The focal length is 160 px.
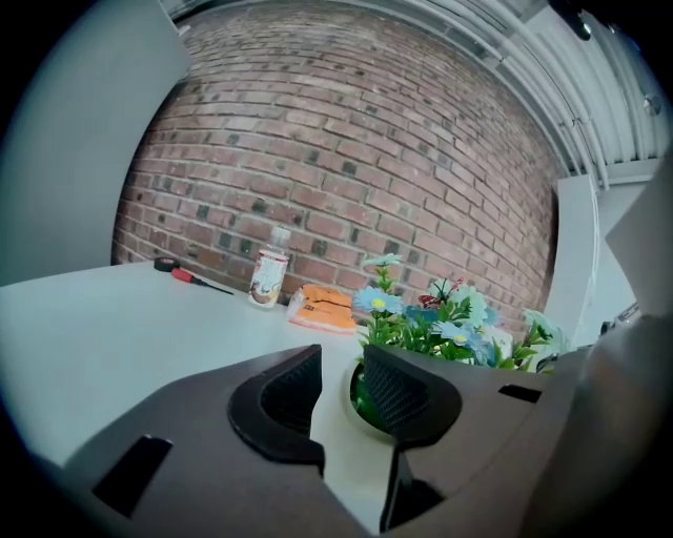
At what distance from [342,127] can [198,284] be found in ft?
1.848

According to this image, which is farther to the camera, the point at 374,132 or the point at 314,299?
the point at 374,132

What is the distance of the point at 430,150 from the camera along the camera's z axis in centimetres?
40.4

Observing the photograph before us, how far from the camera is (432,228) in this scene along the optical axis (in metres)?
0.438

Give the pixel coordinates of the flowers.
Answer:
(442, 321)

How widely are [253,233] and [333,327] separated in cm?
31.1

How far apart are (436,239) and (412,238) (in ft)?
0.291

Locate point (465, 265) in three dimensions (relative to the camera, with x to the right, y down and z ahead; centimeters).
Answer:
(43.5, -1.2, 47.0)

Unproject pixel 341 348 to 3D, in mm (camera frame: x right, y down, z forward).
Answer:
(2, 152, 284)

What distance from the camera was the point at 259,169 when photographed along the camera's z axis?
0.362m

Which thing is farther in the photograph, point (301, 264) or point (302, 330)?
point (301, 264)

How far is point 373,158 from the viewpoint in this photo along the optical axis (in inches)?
15.41

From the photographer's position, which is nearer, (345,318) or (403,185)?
(345,318)

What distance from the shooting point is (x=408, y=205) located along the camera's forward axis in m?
0.421

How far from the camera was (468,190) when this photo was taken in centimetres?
43.6

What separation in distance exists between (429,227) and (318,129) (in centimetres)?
43.3

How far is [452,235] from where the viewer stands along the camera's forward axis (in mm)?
450

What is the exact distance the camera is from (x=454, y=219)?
1.454 ft
